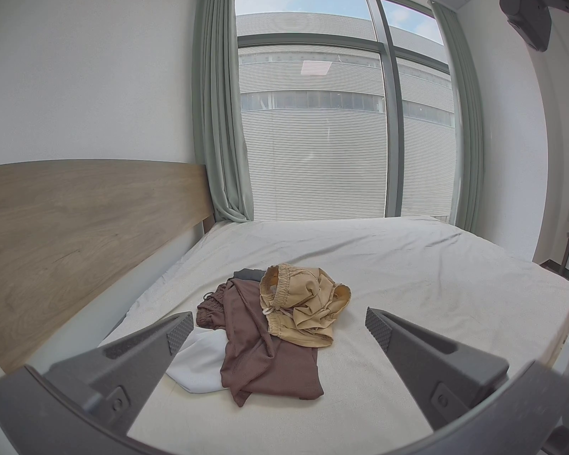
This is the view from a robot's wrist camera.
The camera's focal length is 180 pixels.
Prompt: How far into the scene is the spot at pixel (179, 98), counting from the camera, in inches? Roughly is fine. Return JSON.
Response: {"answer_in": 37}

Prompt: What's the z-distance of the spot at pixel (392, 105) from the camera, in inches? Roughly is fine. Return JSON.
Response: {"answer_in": 52}

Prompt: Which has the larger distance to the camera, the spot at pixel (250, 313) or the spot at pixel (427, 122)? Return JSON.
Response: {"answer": "spot at pixel (427, 122)"}

